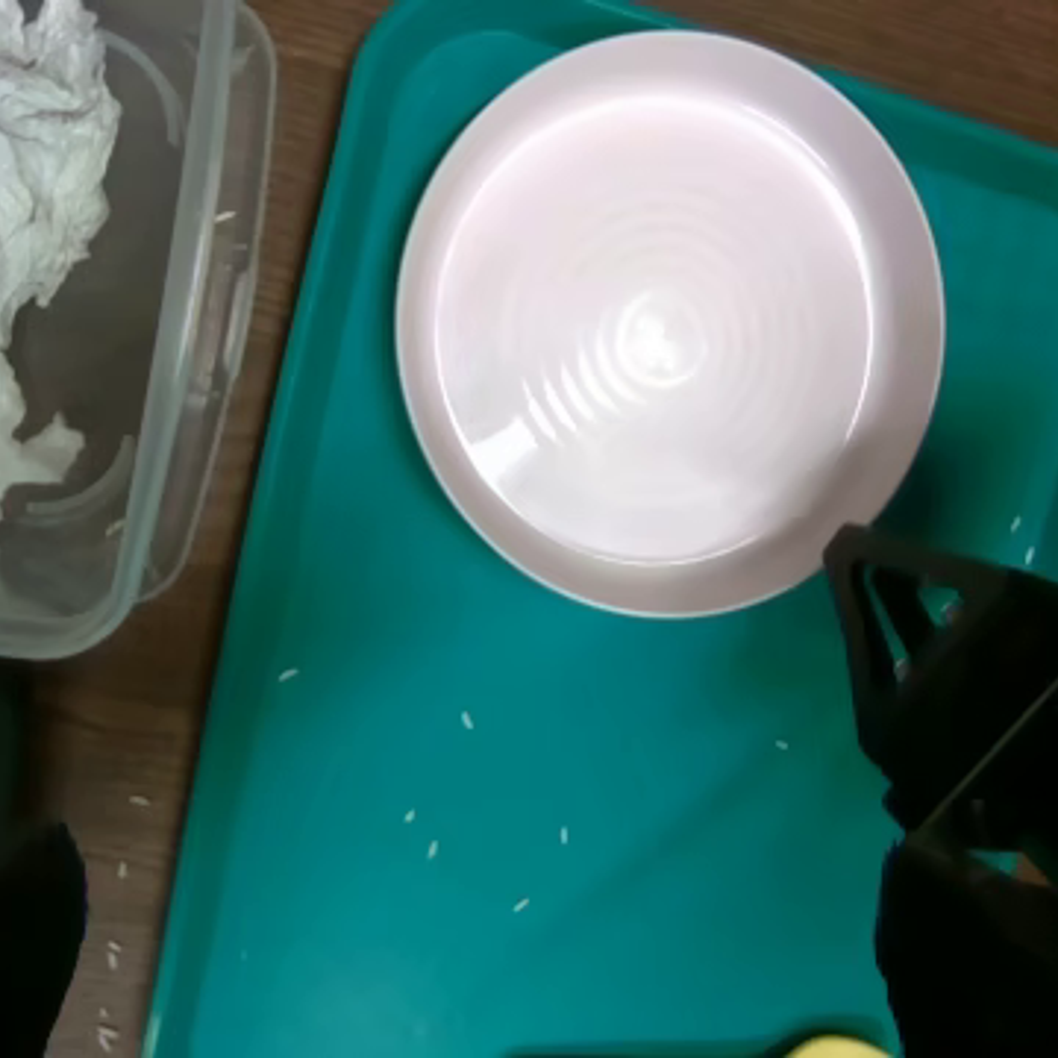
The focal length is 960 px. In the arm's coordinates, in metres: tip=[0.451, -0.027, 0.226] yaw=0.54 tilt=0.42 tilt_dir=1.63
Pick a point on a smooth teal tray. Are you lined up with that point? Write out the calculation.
Smooth teal tray: pixel (354, 944)
Spot straight below the gripper: (345, 573)
Offset right in the picture ~ 0.002 m
Offset up in the picture ~ -0.131 m
Picture right, in the arm's axes = (cos(yaw), sin(yaw)) = (cos(0.54), sin(0.54)) = (0.858, 0.514)
Picture up, in the arm's axes = (-sin(yaw), cos(yaw)) = (-0.514, 0.858)
Move = offset right * picture right + offset up * picture up = 0.002 * (0.858, 0.514) + (-0.131) * (-0.514, 0.858) = (0.069, -0.111) m
New position = tip + move = (0.451, -0.027) + (0.069, -0.111) = (0.520, -0.138) m
Length of the move = sqrt(0.069**2 + (-0.111)**2) = 0.131 m
Lined up (within 0.02 m)? 0.131 >= 0.02, so no
